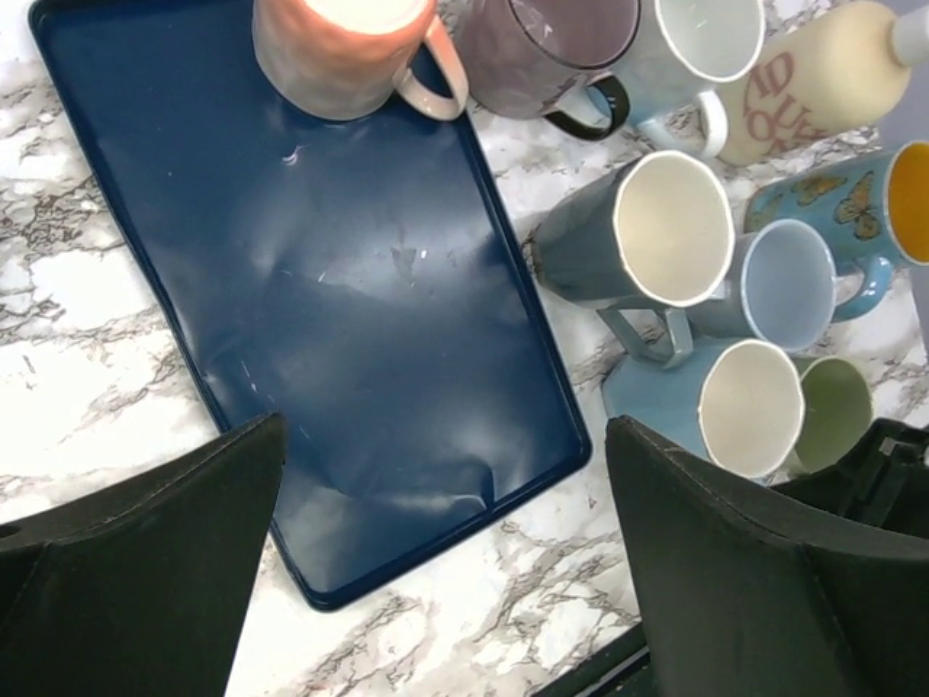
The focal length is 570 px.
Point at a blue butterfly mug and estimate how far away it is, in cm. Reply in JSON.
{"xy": [865, 202], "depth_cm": 37.6}
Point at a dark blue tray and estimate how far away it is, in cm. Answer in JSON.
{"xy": [334, 267], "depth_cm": 34.7}
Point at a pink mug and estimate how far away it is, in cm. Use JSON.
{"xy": [337, 57], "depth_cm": 27.4}
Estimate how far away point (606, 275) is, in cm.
30.9
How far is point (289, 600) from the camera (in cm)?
34.1
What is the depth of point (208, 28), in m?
0.318
